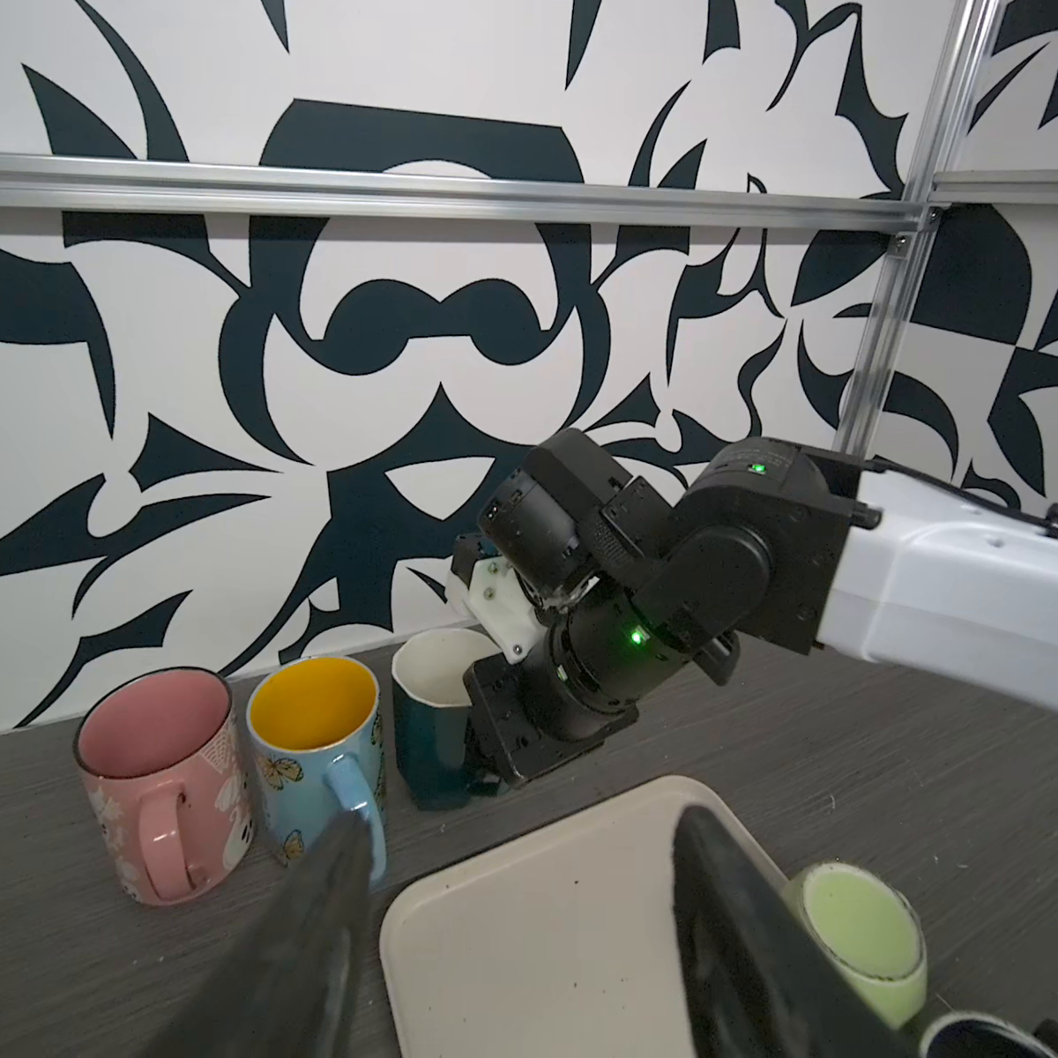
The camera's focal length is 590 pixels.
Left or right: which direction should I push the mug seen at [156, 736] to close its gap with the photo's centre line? right
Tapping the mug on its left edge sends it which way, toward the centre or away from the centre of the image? toward the centre
